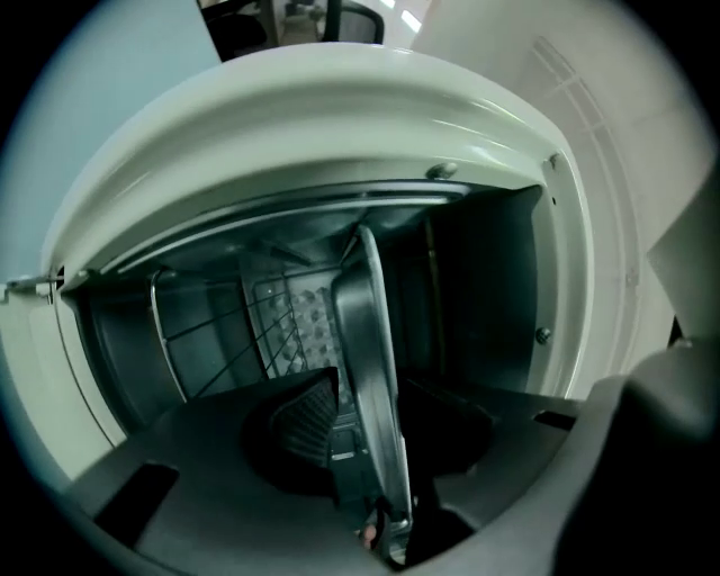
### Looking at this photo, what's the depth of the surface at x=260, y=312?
0.243 m

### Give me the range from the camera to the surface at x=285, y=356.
0.263 m

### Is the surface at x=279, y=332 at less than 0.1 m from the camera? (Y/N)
N

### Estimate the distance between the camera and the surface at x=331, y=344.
0.279 m

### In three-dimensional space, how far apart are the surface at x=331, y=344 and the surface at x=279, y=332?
0.089 m

